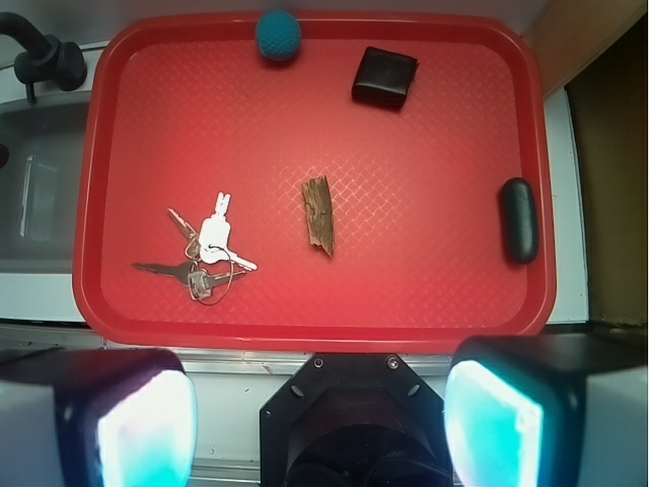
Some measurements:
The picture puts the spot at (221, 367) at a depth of 285 mm.
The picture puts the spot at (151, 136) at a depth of 301 mm.
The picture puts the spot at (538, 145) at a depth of 274 mm.
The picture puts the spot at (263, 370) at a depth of 284 mm.
